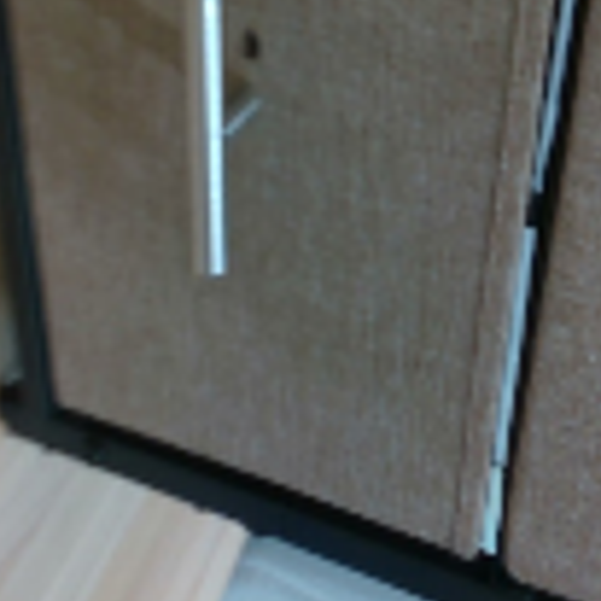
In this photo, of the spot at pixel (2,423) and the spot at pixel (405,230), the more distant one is the spot at pixel (2,423).
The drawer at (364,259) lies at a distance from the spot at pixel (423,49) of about 5.8cm.
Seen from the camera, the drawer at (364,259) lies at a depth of 25.2cm.
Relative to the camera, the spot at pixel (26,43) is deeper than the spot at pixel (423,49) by 4.5cm.
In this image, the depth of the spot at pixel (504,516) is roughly 27.1cm.
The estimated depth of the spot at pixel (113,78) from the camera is 26.0cm.
